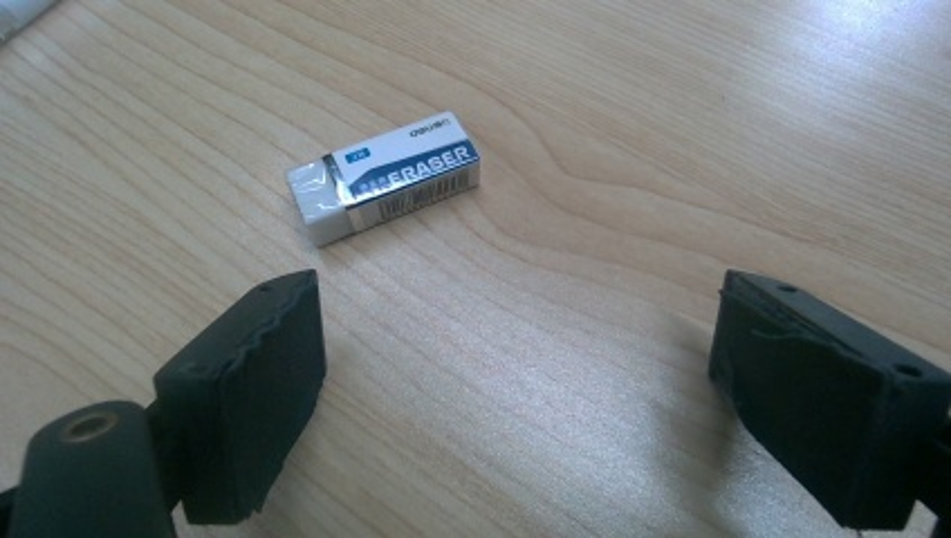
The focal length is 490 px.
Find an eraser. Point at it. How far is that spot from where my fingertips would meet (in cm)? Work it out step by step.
Where the fingertips would meet: pixel (513, 297), depth ≈ 11.2 cm
Eraser: pixel (371, 182), depth ≈ 11.4 cm
Ahead = object depth − fingertip depth = 11.4 − 11.2 = 0.2 cm
Right of the fingertips ≈ -3.3 cm
Down from the fingertips ≈ -2.7 cm
Total distance = √(ahead² + right² + down²) = √(0.2² + (-3.3)² + (-2.7)²) = 4.3 cm
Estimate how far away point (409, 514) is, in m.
0.091
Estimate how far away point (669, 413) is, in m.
0.100
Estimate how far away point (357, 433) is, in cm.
9.8
